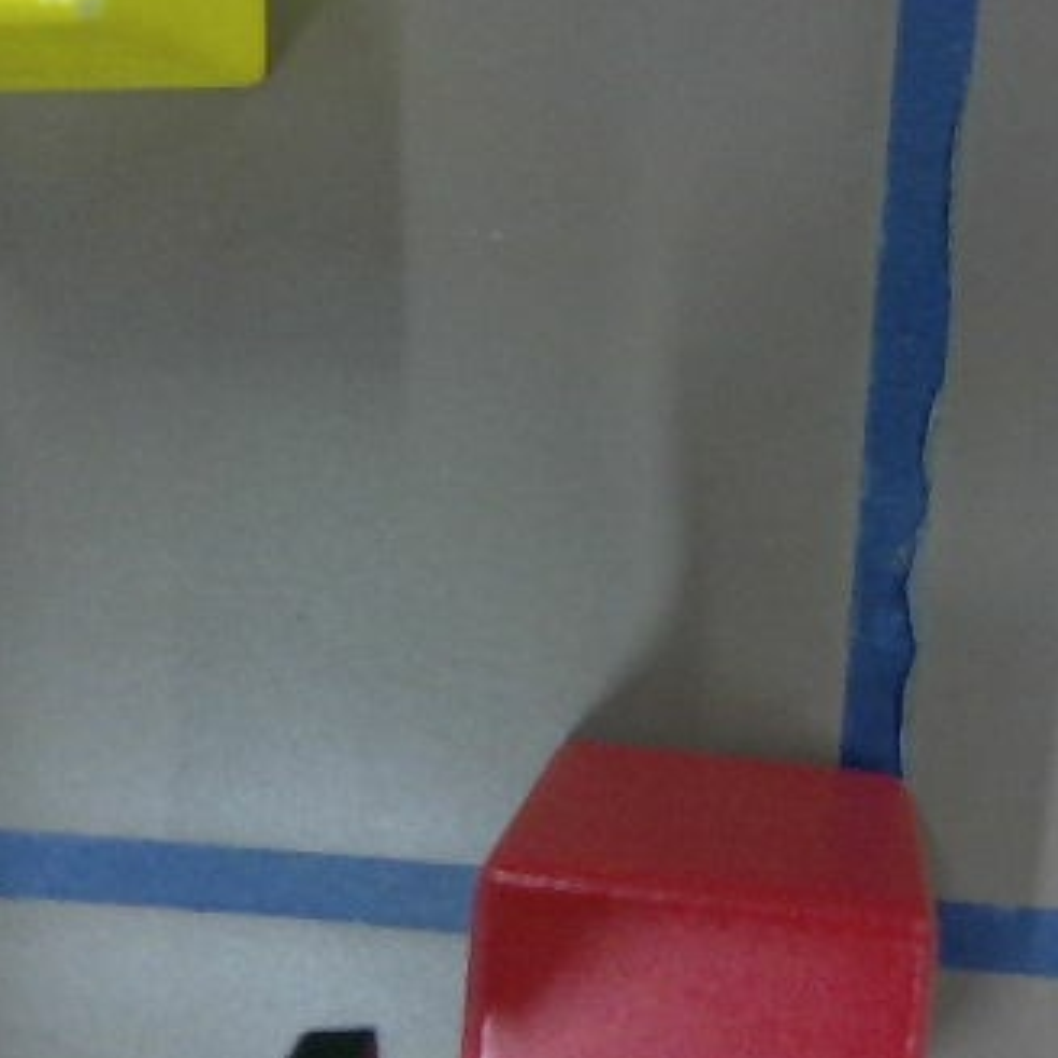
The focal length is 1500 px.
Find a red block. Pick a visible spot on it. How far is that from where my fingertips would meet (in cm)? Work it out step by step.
Where the fingertips would meet: at (826, 1053), depth ~ 16.0 cm
Red block: at (698, 982), depth ~ 15.7 cm
Forward = object depth - fingertip depth = 15.7 - 16.0 = -0.3 cm
Right of the fingertips ~ -1.4 cm
Down from the fingertips ~ -0.8 cm
Distance = sqrt(forward**2 + right**2 + down**2) = sqrt((-0.3)**2 + (-1.4)**2 + (-0.8)**2) = 1.6 cm
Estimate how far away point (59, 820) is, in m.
0.212
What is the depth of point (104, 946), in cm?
21.5
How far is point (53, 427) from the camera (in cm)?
20.5
